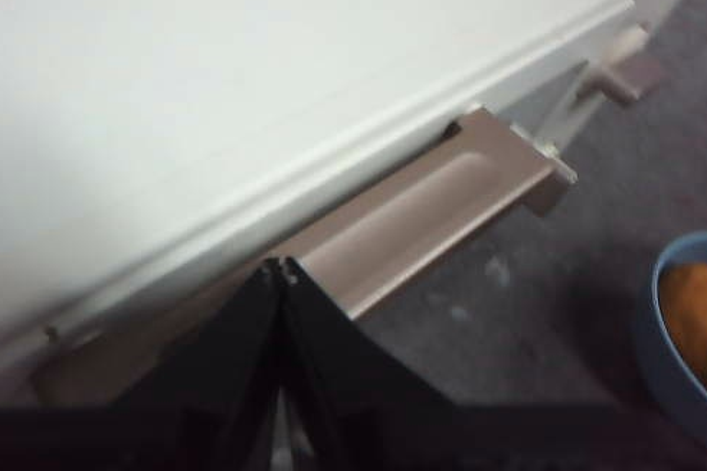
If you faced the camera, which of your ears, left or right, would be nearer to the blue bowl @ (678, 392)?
Left

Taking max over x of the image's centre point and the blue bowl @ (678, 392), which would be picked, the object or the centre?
The object

